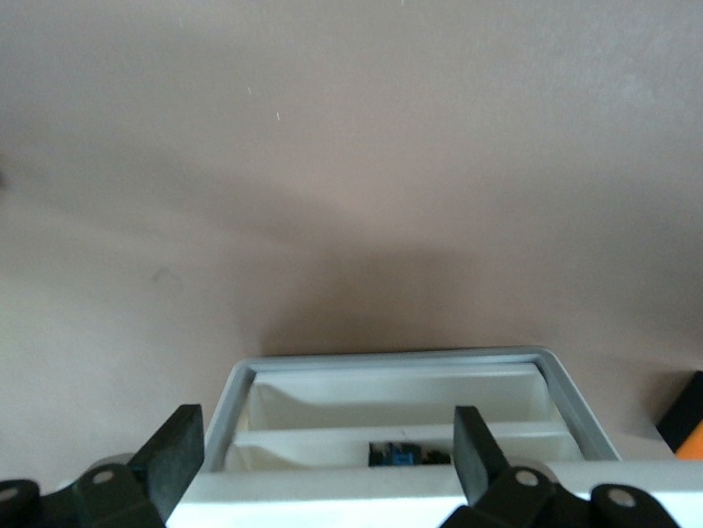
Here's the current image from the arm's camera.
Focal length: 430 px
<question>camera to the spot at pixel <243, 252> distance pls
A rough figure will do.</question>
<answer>About 0.35 m</answer>
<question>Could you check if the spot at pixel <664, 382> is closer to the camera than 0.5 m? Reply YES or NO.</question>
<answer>YES</answer>
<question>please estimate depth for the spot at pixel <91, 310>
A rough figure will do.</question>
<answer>About 0.39 m</answer>
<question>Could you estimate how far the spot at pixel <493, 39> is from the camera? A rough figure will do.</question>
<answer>About 0.27 m</answer>
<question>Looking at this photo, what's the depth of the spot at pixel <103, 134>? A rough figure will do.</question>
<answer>About 0.32 m</answer>
